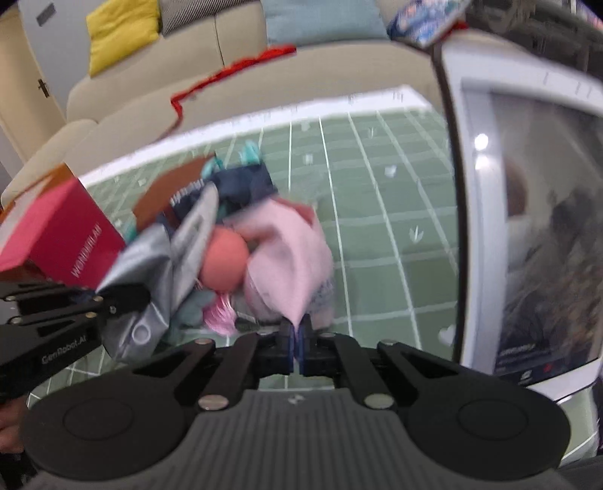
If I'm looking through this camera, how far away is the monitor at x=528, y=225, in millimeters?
97mm
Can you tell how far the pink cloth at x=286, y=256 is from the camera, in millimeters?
164mm
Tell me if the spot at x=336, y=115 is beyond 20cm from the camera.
yes
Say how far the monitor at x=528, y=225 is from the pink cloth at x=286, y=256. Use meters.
0.132m
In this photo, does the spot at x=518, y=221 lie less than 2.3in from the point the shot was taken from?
no
